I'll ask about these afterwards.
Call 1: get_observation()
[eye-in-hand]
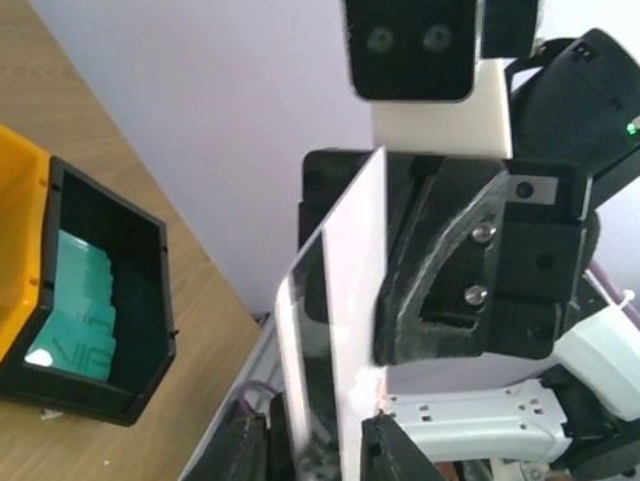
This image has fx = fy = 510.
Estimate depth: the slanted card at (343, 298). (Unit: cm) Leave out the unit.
8.9
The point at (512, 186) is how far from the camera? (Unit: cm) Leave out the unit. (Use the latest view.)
18.0
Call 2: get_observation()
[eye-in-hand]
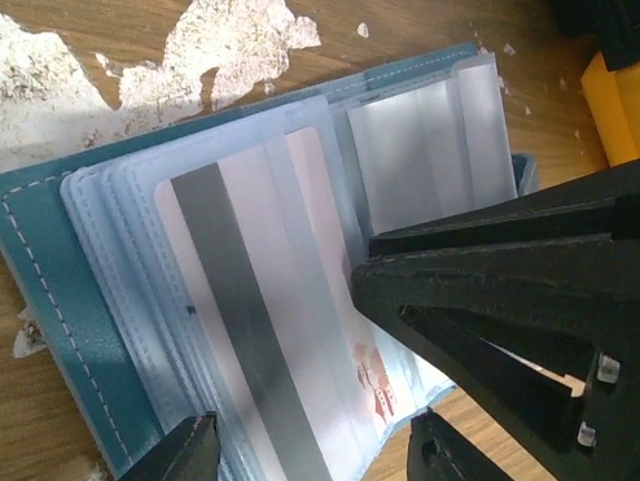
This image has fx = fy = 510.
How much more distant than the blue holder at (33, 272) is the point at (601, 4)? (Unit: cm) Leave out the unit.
11.6
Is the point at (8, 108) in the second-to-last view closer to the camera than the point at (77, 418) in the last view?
no
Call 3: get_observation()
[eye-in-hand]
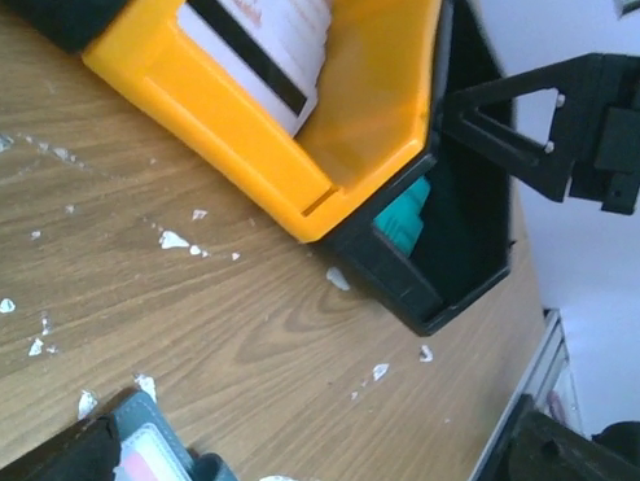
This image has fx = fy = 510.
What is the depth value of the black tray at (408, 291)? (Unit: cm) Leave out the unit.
28.0
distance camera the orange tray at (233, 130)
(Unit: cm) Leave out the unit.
18.7
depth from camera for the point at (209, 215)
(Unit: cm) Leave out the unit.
22.4
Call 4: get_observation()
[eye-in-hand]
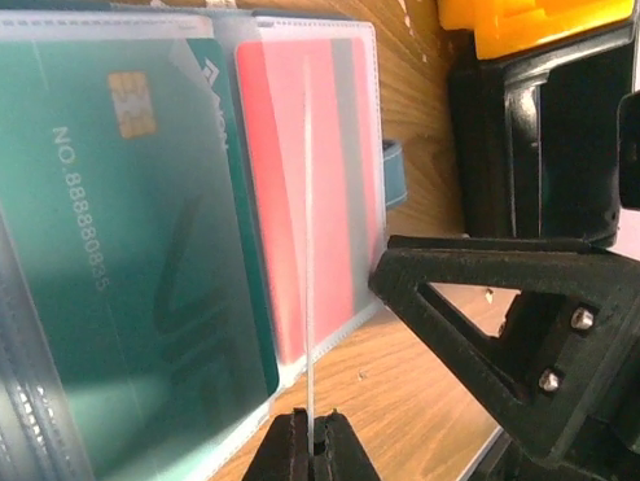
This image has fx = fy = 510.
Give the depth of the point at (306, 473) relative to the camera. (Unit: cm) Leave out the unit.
7.1
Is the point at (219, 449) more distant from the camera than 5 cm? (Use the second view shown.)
yes
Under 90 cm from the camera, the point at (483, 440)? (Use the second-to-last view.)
yes
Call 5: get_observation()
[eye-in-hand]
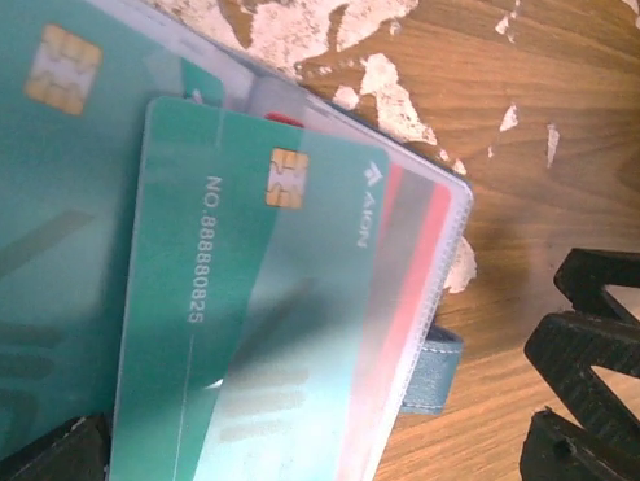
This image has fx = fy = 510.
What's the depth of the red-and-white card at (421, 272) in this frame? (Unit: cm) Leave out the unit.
12.6
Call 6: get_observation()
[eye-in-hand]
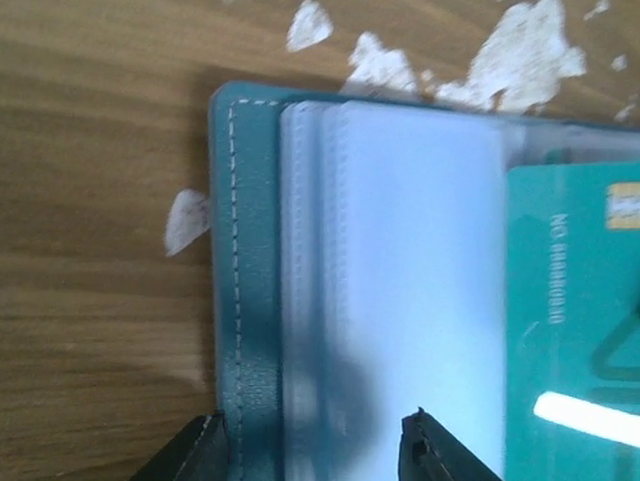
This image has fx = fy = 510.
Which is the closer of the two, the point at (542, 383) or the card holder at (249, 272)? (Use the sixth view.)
card holder at (249, 272)
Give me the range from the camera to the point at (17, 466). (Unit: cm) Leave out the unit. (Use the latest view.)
8.0
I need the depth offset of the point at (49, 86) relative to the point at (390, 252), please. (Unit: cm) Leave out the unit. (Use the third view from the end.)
-9.7
